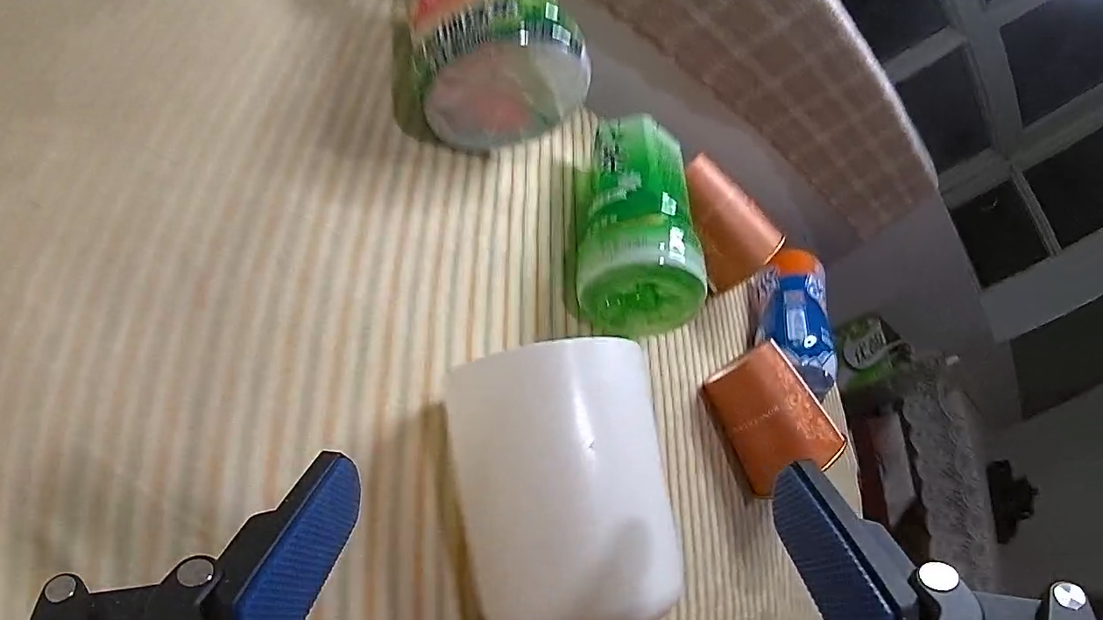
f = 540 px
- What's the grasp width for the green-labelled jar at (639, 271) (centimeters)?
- approx. 5.9 cm
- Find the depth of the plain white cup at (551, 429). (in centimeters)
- approx. 15.8 cm
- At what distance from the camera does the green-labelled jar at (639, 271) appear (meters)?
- approx. 0.251 m
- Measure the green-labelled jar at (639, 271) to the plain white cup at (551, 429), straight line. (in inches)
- approx. 4.5 in
